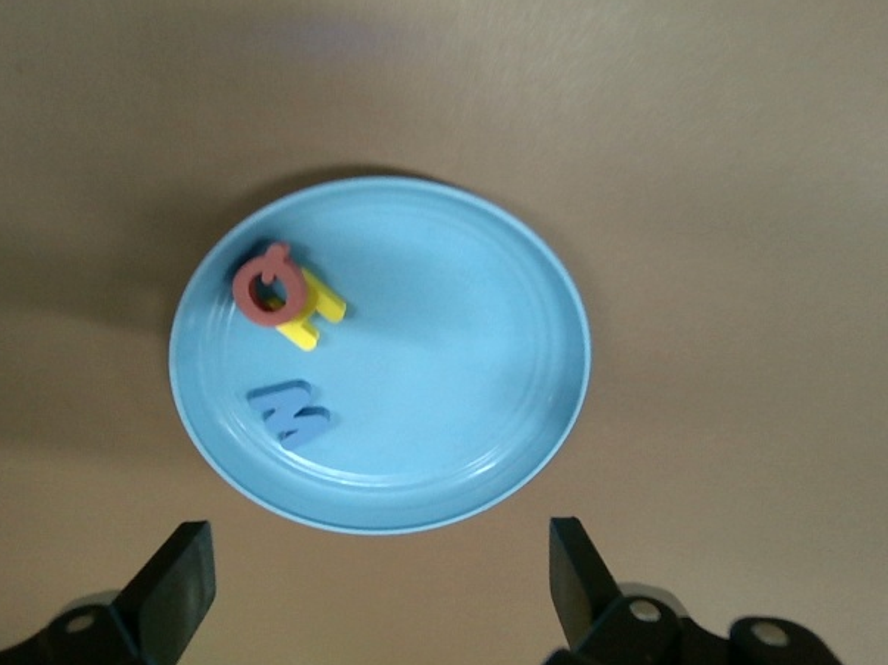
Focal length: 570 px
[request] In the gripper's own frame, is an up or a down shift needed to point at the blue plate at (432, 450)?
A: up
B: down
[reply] B
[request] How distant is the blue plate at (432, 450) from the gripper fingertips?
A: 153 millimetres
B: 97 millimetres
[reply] A
